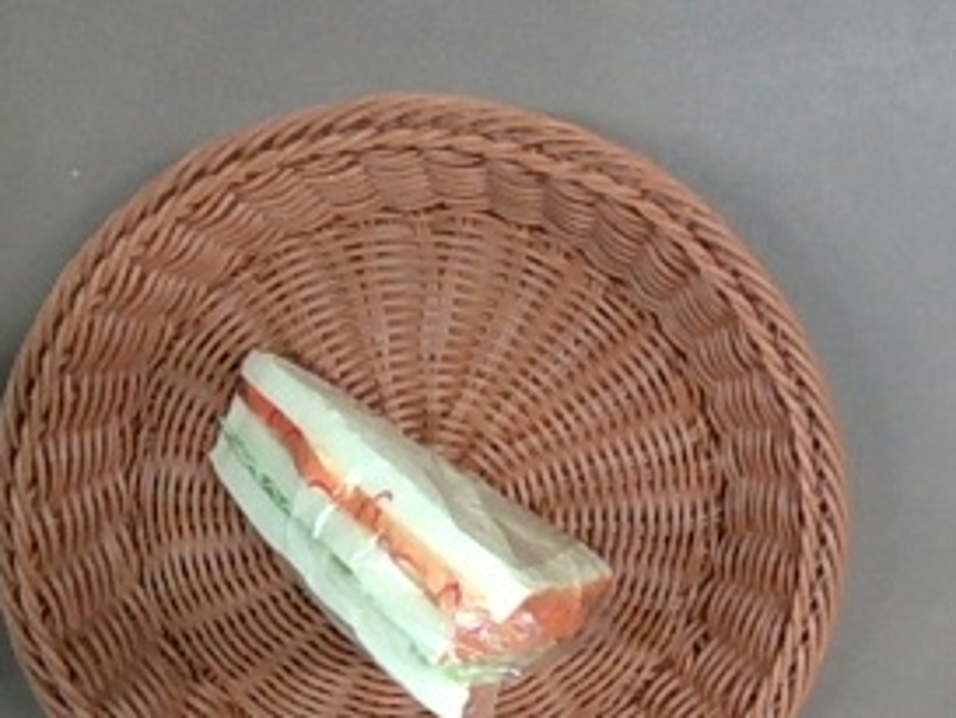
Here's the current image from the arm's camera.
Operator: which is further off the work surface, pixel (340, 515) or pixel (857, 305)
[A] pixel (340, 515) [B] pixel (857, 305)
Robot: A
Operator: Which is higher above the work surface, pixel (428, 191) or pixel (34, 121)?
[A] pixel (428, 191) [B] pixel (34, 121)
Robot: A
